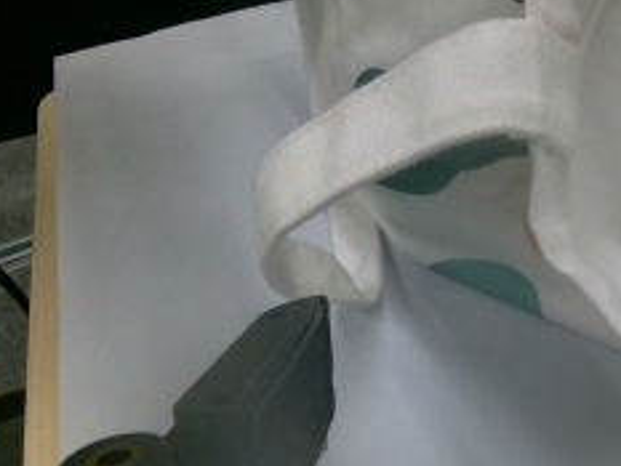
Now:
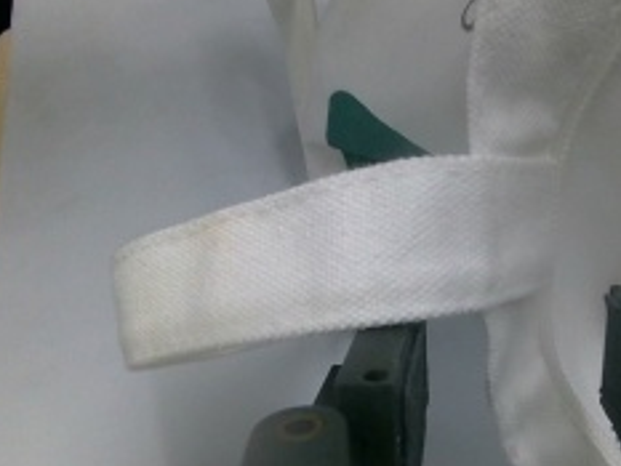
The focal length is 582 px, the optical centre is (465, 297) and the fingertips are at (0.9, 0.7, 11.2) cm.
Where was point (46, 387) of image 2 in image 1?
[116, 383]
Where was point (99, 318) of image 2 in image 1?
[157, 324]
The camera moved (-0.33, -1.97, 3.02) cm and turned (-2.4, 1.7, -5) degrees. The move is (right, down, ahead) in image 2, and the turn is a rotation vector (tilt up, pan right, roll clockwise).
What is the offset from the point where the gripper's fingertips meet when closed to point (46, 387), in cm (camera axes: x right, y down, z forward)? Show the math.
Same point in image 1: (116, 383)
Lens distortion: small
With the camera's turn undone = (116, 383) rotated by (2.4, -1.7, 5) degrees = (88, 328)
Parallax in y = 328 - 387 = -59 px
Pixels from centre = 328 - 297 = 31 px
Depth = (focal length × move down - pixels from centre × move ahead) / parallax = (582 × (-1.97) - 31 × 3.02) / (-59) = (-1146.54 - 93.62) / (-59) = -1240.16 / (-59) = 21.0 cm
Right of the camera ≈ -15.3 cm
Down from the camera ≈ 3.3 cm
From the fingertips = (right, down, depth) - fingertips = (-15.3, 3.3, 21.0) - (0.9, 0.7, 11.2) = (-16.2, 2.6, 9.8) cm
Between the fingers? no
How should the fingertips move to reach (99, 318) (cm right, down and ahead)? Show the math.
Same point in image 1: (157, 324)
Lens distortion: small
With the camera's turn undone = (157, 324) rotated by (2.4, -1.7, 5) degrees = (134, 272)
Parallax in y = 272 - 318 = -46 px
Pixels from centre = 272 - 297 = -25 px
Depth = (focal length × move down - pixels from centre × move ahead) / parallax = (582 × (-1.97) - (-25) × 3.02) / (-46) = (-1146.54 - (-75.5)) / (-46) = -1071.04 / (-46) = 23.3 cm
Right of the camera ≈ -14.8 cm
Down from the camera ≈ 0.8 cm
From the fingertips = (right, down, depth) - fingertips = (-14.8, 0.8, 23.3) - (0.9, 0.7, 11.2) = (-15.7, 0.1, 12.1) cm
Between the fingers? no
